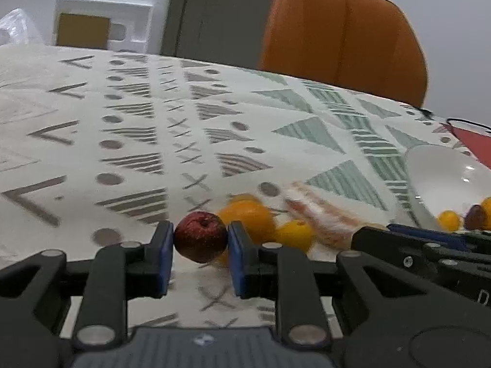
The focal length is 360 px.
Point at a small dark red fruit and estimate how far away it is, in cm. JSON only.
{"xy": [199, 234], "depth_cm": 13.5}
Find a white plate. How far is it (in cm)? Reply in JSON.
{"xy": [444, 180], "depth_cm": 32.9}
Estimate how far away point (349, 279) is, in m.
0.081
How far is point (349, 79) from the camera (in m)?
0.808
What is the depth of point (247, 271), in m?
0.099
